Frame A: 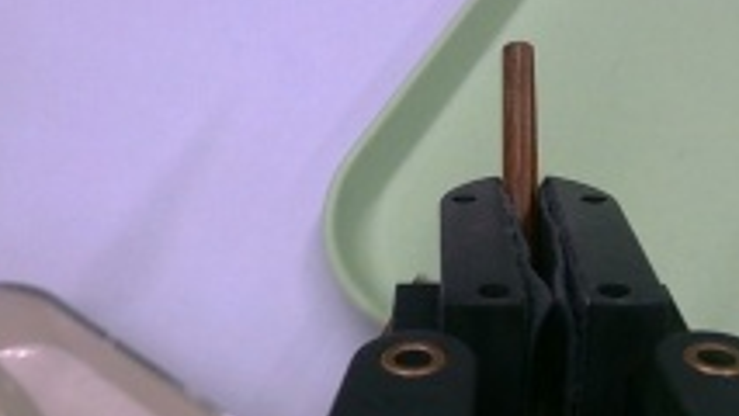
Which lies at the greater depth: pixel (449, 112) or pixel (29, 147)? pixel (29, 147)
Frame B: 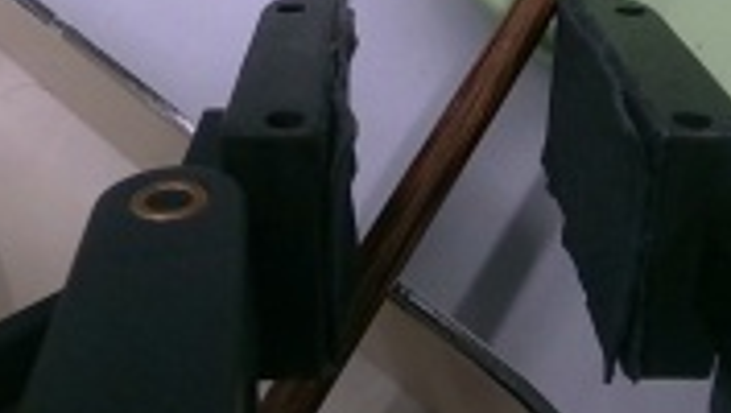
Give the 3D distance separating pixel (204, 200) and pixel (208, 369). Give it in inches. 0.8
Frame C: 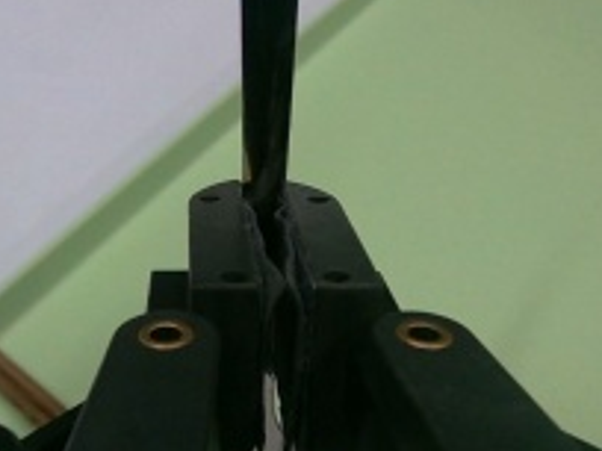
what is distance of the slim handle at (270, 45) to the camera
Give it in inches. 3.6
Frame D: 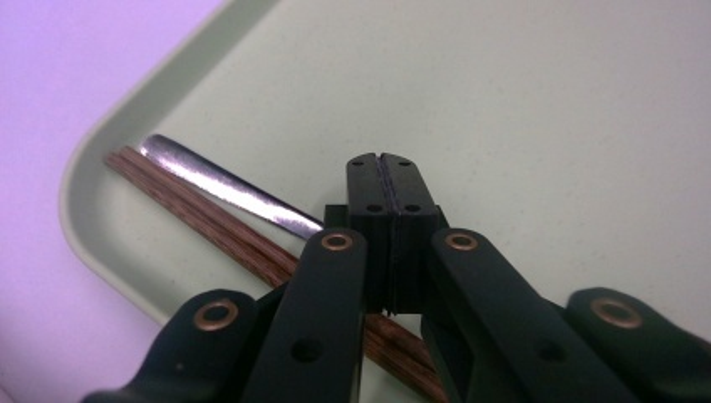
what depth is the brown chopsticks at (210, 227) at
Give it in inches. 4.5
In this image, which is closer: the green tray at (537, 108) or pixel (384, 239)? pixel (384, 239)
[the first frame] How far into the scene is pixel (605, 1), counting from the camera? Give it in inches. 8.6
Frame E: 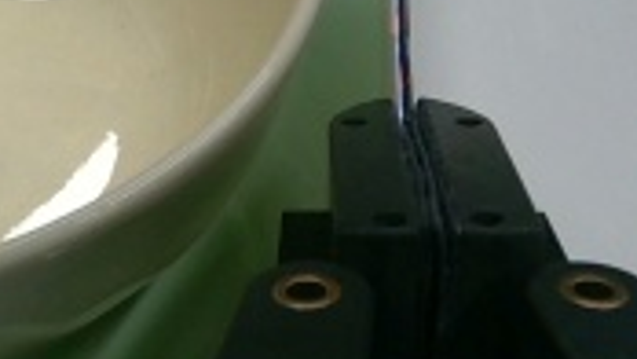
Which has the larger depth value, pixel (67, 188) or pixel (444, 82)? pixel (444, 82)
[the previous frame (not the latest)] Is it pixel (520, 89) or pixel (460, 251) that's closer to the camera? pixel (460, 251)
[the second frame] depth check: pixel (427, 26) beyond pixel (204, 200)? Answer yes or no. Yes
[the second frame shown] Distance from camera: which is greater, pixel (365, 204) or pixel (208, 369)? pixel (365, 204)
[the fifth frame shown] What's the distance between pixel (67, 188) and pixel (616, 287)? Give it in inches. 4.5
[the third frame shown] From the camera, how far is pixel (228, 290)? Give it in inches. 3.2
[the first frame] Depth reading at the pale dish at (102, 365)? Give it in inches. 7.2
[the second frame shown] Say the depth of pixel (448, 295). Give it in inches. 4.6
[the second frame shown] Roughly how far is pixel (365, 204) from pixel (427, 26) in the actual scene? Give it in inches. 1.1
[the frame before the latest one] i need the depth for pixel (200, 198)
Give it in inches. 4.7
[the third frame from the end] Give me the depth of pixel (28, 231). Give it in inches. 8.8
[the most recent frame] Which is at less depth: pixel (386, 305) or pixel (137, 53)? pixel (386, 305)
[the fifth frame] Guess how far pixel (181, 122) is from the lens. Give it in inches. 6.6
